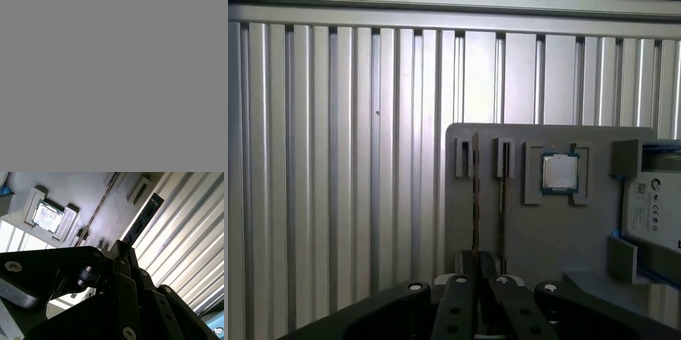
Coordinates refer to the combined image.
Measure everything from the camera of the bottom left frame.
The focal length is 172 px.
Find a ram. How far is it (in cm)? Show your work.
Position in the image: (143, 217)
Opposite edges: (126, 243), (159, 196)
Size in pixels = √((159 - 126)² + (243 - 196)²) = 57 px
Physical size ≈ 4.8 cm
Distance from the camera = focal length · physical size / size in pixels = 172 · 4.8 / 57 = 14.5 cm
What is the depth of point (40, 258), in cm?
8.5
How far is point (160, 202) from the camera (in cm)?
13.4
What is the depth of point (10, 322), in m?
0.065
